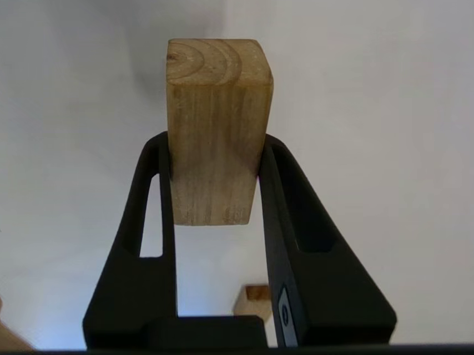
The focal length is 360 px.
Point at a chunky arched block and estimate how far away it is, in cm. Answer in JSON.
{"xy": [215, 128], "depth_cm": 10.1}
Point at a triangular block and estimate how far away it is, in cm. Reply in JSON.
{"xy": [252, 301], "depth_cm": 31.4}
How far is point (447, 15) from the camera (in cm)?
14.8
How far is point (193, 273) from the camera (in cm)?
28.6
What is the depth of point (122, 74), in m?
0.15
